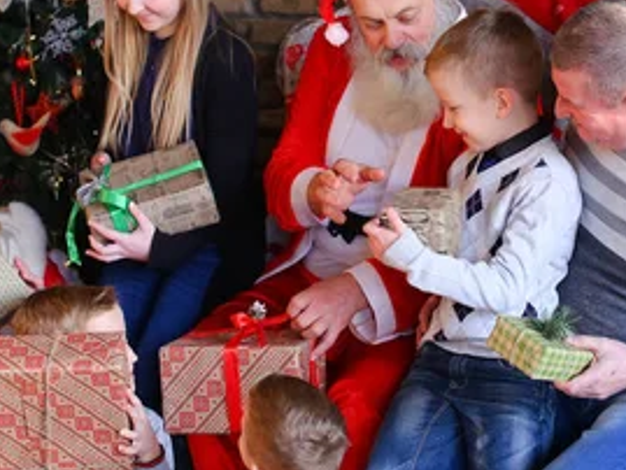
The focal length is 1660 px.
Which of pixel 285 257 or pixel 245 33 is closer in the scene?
pixel 285 257

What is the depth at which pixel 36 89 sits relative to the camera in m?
4.46

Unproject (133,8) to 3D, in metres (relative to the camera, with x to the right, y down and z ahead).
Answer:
(-0.40, -0.51, 3.78)

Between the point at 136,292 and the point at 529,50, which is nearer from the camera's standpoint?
the point at 529,50

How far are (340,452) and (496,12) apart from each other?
34.4 inches

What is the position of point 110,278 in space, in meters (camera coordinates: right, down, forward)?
(-0.46, 0.10, 3.85)

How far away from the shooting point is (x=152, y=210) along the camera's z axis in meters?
3.64

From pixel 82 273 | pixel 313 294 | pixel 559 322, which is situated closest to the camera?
pixel 559 322

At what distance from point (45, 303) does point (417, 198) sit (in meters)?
0.72

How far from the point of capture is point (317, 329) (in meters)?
3.37

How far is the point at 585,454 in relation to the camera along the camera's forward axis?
116 inches

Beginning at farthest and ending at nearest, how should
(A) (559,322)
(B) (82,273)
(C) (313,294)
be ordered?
(B) (82,273) > (C) (313,294) > (A) (559,322)

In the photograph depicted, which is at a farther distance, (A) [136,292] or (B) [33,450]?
(A) [136,292]

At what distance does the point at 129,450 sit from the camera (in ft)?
10.1

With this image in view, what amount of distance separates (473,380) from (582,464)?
29 centimetres

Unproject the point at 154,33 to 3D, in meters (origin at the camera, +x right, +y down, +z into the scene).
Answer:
(-0.37, -0.47, 3.89)

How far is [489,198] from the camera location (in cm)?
312

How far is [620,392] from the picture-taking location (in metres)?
3.01

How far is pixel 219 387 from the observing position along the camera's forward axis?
327 centimetres

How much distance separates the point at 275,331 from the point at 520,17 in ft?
2.66

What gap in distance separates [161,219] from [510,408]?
3.17ft

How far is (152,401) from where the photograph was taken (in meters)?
3.77

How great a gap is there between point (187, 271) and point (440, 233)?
3.05 feet
